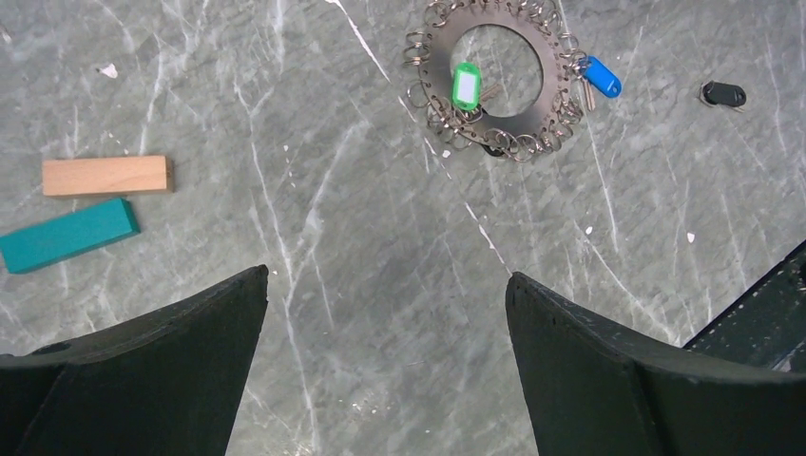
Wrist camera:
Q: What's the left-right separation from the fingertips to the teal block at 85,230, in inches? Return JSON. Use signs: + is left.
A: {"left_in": 8.1}
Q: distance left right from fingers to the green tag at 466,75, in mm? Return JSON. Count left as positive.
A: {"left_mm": -58}
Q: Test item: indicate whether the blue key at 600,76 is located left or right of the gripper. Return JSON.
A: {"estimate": "right"}
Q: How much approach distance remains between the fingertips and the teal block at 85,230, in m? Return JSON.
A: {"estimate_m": 0.088}
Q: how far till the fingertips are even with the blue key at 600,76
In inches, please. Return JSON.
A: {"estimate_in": 10.5}
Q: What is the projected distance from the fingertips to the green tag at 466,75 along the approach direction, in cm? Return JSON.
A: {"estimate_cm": 23.9}
